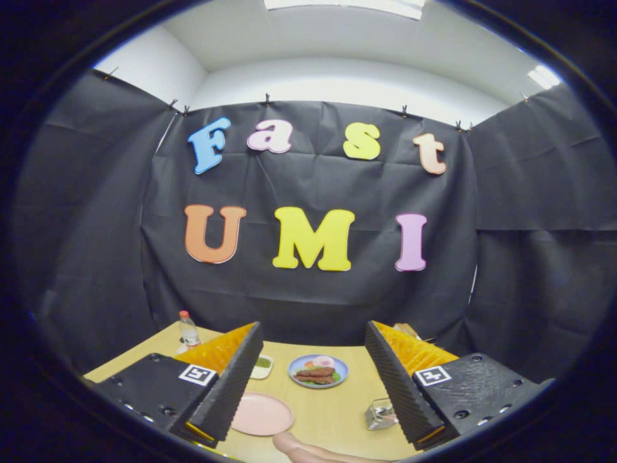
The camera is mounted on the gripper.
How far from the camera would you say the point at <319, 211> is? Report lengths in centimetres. Maybe 93.1 centimetres.
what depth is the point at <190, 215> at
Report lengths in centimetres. It's 93.7 centimetres away.
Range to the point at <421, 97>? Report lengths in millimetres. Roughly 1017 millimetres from the viewpoint.
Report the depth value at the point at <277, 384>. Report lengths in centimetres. 48.0 centimetres from the camera.
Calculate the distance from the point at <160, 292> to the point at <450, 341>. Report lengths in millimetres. It comes to 1619 millimetres.
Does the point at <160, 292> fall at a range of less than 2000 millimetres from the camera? yes
